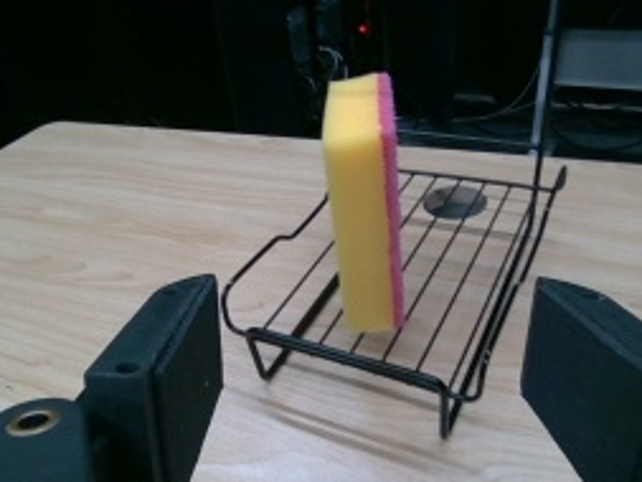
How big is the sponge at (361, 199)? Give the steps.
True size ≈ 12.2 cm
Edges: (357, 80), (367, 331)
Apparent size = √((367 - 357)² + (331 - 80)²) = 251 px
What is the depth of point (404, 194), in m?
0.458
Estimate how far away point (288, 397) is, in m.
0.309
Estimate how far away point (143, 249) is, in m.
0.450
